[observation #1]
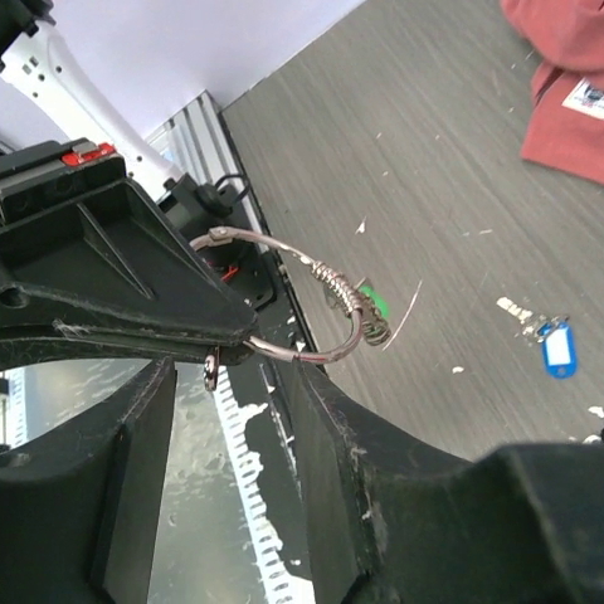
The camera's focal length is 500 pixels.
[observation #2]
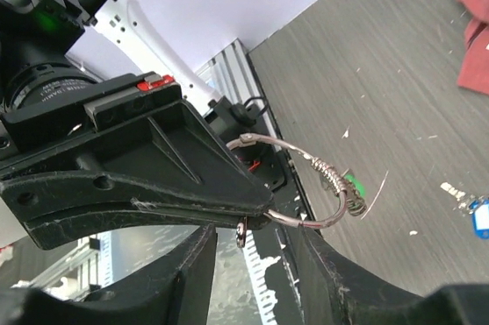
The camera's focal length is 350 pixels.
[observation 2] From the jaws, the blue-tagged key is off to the right as seen in the photo.
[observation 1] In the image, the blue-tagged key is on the right.
